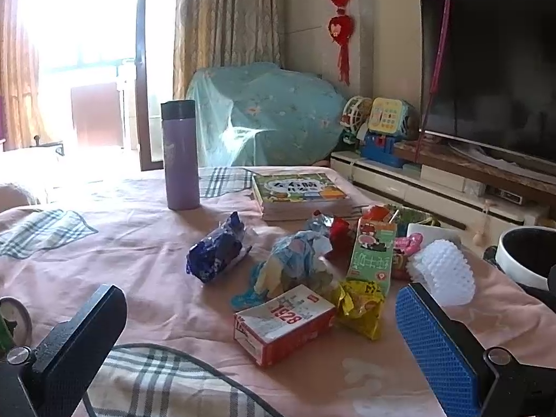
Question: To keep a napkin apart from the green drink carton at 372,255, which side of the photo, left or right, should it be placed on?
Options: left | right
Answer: left

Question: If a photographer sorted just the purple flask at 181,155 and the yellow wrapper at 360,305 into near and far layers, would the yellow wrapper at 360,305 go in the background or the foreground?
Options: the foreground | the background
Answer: the foreground

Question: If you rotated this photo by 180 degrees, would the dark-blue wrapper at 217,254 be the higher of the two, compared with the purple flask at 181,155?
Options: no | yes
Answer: yes

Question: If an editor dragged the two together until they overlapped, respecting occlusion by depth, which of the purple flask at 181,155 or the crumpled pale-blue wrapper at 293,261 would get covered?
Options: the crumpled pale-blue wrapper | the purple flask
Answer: the purple flask

